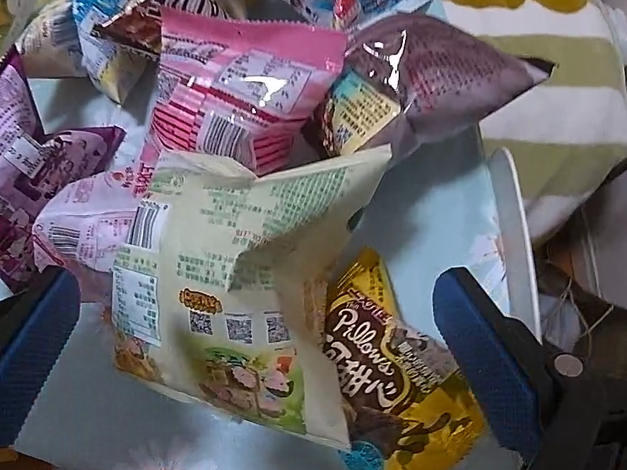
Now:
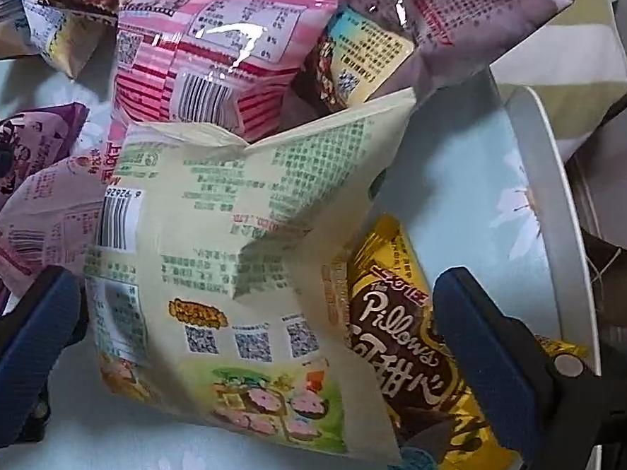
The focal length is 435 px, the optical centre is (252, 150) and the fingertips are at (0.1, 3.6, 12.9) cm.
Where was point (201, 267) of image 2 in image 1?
[207, 266]
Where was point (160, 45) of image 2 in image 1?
[194, 87]
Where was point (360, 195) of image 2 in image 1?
[339, 227]
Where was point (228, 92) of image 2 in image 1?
[246, 133]
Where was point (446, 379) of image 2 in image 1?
[399, 387]
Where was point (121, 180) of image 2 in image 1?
[153, 195]
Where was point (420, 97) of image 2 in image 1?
[399, 152]
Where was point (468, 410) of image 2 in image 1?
[416, 417]
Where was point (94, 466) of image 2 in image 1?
[90, 440]
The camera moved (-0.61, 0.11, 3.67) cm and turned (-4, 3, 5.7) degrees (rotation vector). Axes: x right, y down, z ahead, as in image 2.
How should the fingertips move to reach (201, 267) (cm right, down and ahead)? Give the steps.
In image 1: (207, 266)
Lens distortion: small
Without the rotation = (207, 266) rotated by (4, -3, -5.7) degrees = (195, 240)
Shift in y = 240 - 267 = -27 px
Pixels from centre = 240 - 150 = 90 px
Depth = (focal length · move down - pixels from centre · move ahead) / shift = (435 · 0.11 - 90 · 3.67) / (-27) = (47.85 - 330.3) / (-27) = -282.45 / (-27) = 10.5 cm
Right of the camera = (x - centre x) · depth / focal length = (201 - 252) · 10.5 / 435 = -1.2 cm
Down from the camera = (y - centre y) · depth / focal length = (267 - 150) · 10.5 / 435 = 2.8 cm
Offset = (right, down, depth) - fingertips = (-1.2, 2.8, 10.5) - (0.1, 3.6, 12.9) = (-1.3, -0.8, -2.4) cm
If I closed now, would that point be between the fingertips? maybe
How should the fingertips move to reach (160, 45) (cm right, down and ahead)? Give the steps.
In image 1: (194, 87)
Lens distortion: too large to triangulate
Depth by eye ≈ 17.2 cm
Right of the camera ≈ -3.8 cm
Down from the camera ≈ -4.3 cm
Offset = (right, down, depth) - fingertips = (-3.8, -4.3, 17.2) - (0.1, 3.6, 12.9) = (-3.9, -7.9, 4.3) cm
If I closed now, would that point be between the fingertips? no
